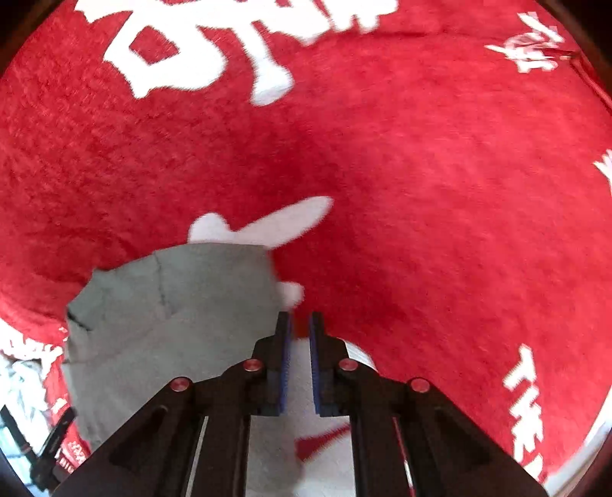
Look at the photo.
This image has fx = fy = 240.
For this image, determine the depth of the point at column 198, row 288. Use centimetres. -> Depth: 16.3 cm.
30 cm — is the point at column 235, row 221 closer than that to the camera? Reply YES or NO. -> YES
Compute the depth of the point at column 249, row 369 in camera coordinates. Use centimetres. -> The point at column 249, row 369 sits about 6.9 cm away.
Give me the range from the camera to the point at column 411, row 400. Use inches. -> It's about 2.1 in away.
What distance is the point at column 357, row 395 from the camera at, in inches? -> Its depth is about 2.3 in.
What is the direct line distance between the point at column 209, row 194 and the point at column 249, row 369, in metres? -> Somewhere around 0.140 m.
